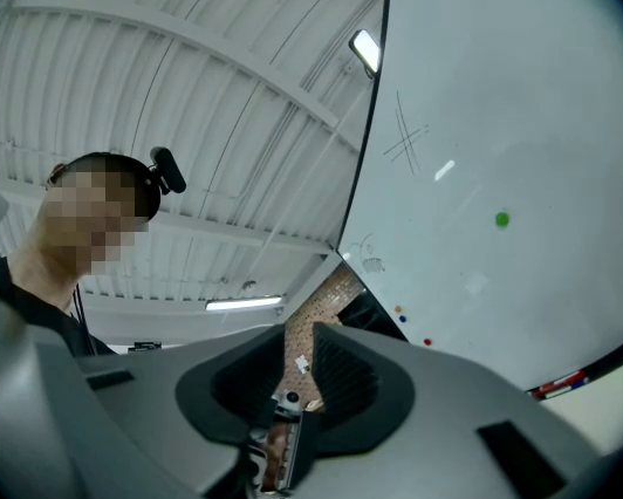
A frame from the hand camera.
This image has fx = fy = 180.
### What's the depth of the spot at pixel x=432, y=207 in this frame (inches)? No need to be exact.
~16 in.

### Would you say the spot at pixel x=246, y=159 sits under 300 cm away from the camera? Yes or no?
Yes.

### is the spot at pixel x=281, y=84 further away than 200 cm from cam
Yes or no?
No.

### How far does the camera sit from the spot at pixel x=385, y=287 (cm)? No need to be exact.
~70 cm.

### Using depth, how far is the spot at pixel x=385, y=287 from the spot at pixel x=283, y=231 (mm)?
~1978 mm.

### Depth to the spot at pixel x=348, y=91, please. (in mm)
~1409 mm.

